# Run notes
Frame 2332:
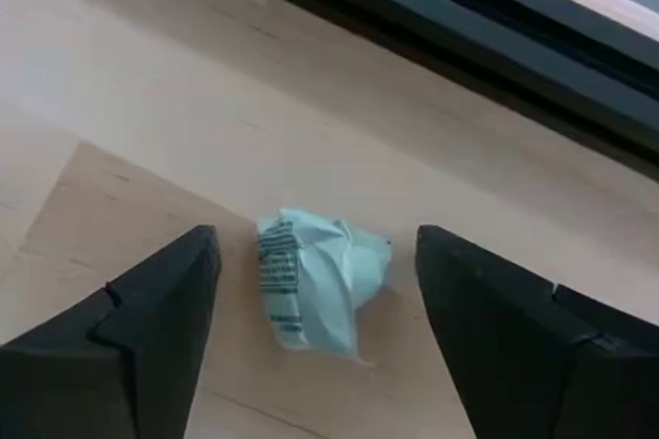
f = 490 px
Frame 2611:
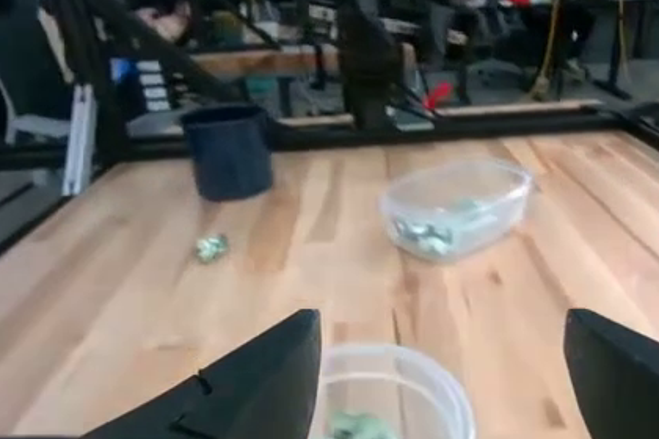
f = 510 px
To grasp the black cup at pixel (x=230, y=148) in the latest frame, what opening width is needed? Roughly 3.2 inches.
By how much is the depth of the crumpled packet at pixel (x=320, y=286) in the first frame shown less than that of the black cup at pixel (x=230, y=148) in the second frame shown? 18.2 inches.
